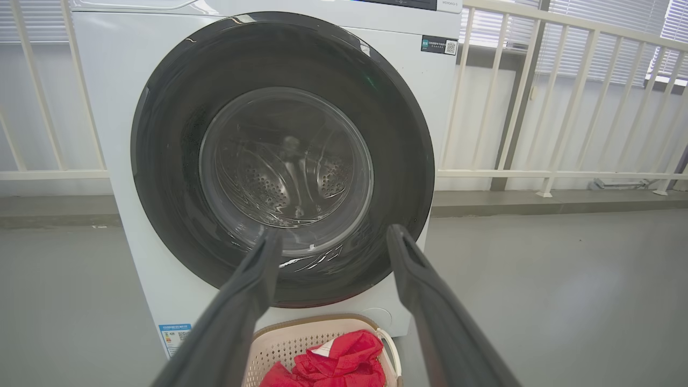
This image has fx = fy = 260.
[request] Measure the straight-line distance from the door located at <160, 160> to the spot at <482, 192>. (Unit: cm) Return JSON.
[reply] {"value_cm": 182.7}
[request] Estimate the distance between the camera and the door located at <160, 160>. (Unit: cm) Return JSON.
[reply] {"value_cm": 41.4}
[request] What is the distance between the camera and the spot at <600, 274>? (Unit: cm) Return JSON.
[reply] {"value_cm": 104.3}
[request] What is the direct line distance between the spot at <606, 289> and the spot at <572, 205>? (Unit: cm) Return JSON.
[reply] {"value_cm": 89.9}
